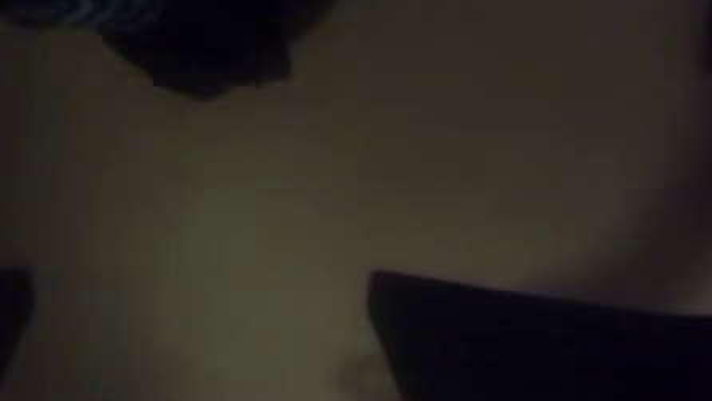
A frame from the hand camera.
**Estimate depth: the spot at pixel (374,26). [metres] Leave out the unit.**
0.200

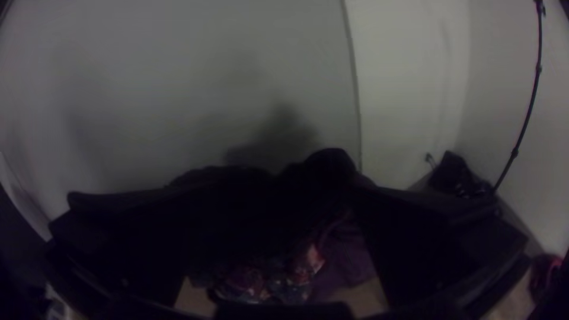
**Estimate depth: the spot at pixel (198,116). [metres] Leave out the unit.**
0.563

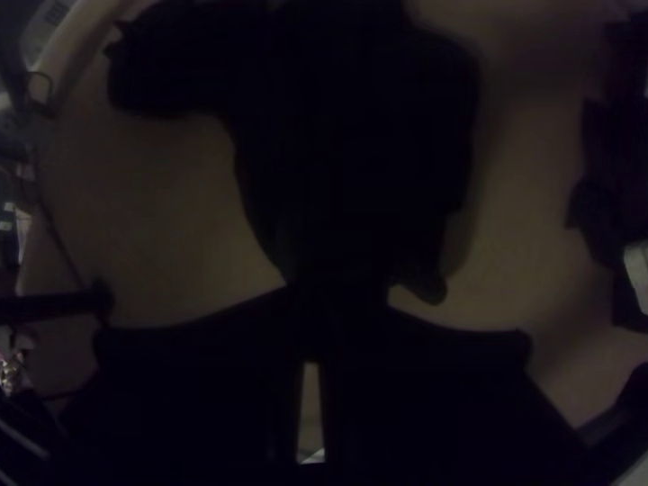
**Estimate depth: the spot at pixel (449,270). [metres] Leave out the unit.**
0.232

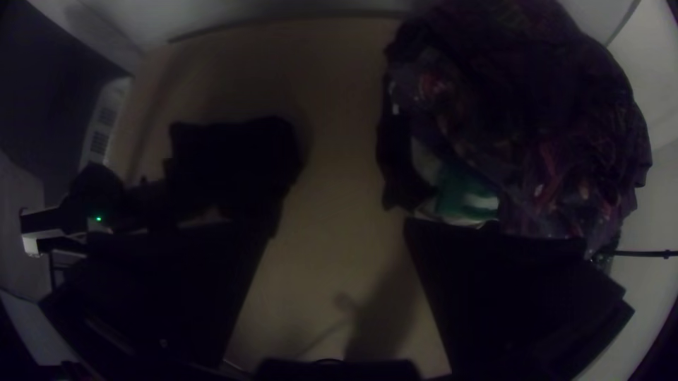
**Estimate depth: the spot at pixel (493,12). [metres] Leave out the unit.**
0.128

